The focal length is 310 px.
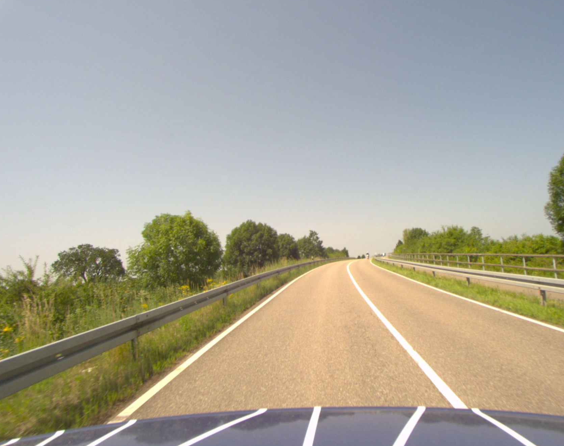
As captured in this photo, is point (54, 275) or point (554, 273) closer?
point (54, 275)

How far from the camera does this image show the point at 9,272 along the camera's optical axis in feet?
30.7

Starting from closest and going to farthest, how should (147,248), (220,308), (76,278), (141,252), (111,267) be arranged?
(220,308) → (76,278) → (141,252) → (147,248) → (111,267)

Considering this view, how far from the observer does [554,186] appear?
41.1 ft

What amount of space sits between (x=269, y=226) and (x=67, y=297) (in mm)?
22222

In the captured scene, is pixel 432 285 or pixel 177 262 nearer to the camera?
pixel 432 285

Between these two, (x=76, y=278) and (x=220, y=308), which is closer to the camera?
(x=220, y=308)

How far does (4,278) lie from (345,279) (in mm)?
16469

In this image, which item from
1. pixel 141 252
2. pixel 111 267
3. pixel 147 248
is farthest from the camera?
pixel 111 267

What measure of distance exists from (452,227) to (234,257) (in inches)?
827

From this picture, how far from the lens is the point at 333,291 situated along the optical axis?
13.8 m

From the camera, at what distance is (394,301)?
10412 millimetres

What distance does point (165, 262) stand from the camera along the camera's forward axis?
1552 cm

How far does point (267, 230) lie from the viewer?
3145 cm

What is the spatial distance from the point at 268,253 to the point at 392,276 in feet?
44.7

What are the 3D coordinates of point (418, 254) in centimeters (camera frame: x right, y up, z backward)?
(1668, -384, -3557)

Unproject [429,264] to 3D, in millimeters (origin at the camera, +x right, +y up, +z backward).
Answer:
(14918, -4124, -29202)

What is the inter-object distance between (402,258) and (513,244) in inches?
1050

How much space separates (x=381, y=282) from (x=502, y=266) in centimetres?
635

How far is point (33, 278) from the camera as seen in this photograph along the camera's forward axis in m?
9.25

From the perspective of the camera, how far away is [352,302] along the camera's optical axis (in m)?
10.7

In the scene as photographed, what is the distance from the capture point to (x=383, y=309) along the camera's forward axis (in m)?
9.06

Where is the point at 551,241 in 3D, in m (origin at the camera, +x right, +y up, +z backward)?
(13.23, -0.85, -13.62)
